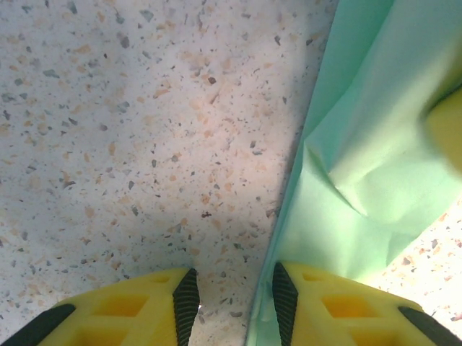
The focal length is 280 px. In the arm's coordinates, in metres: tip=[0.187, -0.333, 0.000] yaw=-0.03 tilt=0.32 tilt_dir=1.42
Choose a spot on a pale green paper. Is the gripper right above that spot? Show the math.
Pale green paper: at (369, 183)
Going straight down, the gripper lands at: (234, 275)
Error right in the image ≈ 0.040 m
Error up in the image ≈ 0.032 m
Image right, in the arm's axes = (cos(yaw), sin(yaw)) = (cos(-0.03), sin(-0.03)) = (1.000, -0.030)
Image up, in the arm's axes = (-sin(yaw), cos(yaw)) = (0.030, 1.000)
Move = error right × image right + error up × image up = 0.040 × (1.000, -0.030) + 0.032 × (0.030, 1.000) = (0.041, 0.031) m
New position = tip + move = (0.187, -0.333) + (0.041, 0.031) = (0.228, -0.302) m
Distance to move = √(0.041² + 0.031²) = 0.051 m
Lined up (within 0.02 m)? 0.051 ≥ 0.02, so no
